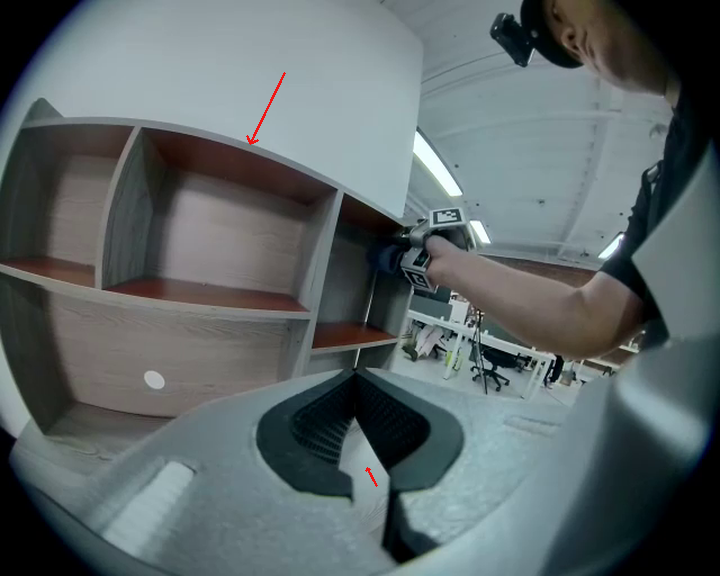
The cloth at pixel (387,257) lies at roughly 36cm from the camera.
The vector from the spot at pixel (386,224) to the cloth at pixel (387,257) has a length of 8cm.
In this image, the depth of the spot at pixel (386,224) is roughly 38cm.
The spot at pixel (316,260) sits 27cm from the camera.
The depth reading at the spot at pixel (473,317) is 211cm.
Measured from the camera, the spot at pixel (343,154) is 39cm away.
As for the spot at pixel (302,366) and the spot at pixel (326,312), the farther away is the spot at pixel (326,312).
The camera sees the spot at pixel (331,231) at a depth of 26cm.
